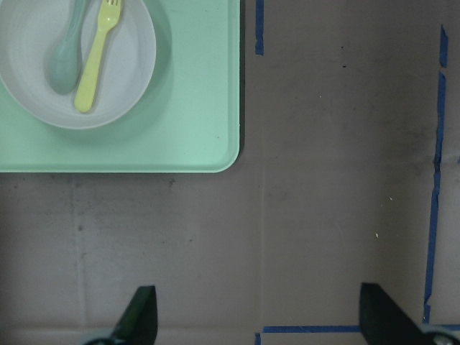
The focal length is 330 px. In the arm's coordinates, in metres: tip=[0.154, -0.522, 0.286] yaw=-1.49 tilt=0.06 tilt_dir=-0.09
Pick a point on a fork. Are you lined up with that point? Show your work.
Fork: at (109, 16)
Spot straight below the gripper: (240, 206)
Error right in the image: about -0.156 m
Error up in the image: about 0.242 m
Image right, in the arm's axes = (cos(yaw), sin(yaw)) = (cos(-1.49), sin(-1.49)) = (0.081, -0.997)
Image up, in the arm's axes = (-sin(yaw), cos(yaw)) = (0.997, 0.081)
Move = error right * image right + error up * image up = -0.156 * (0.081, -0.997) + 0.242 * (0.997, 0.081) = (0.229, 0.175) m
Goal = tip + move = (0.154, -0.522) + (0.229, 0.175) = (0.383, -0.347) m
Length of the move = sqrt(0.229^2 + 0.175^2) = 0.288 m
Lined up (within 0.02 m)? 0.288 >= 0.02, so no
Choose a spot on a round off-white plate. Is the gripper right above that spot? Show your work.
Round off-white plate: at (32, 24)
Spot straight below the gripper: (240, 206)
Error right in the image: about -0.254 m
Error up in the image: about 0.237 m
Image right, in the arm's axes = (cos(yaw), sin(yaw)) = (cos(-1.49), sin(-1.49)) = (0.081, -0.997)
Image up, in the arm's axes = (-sin(yaw), cos(yaw)) = (0.997, 0.081)
Move = error right * image right + error up * image up = -0.254 * (0.081, -0.997) + 0.237 * (0.997, 0.081) = (0.216, 0.272) m
Goal = tip + move = (0.154, -0.522) + (0.216, 0.272) = (0.370, -0.250) m
Length of the move = sqrt(0.216^2 + 0.272^2) = 0.347 m
Lined up (within 0.02 m)? 0.347 >= 0.02, so no
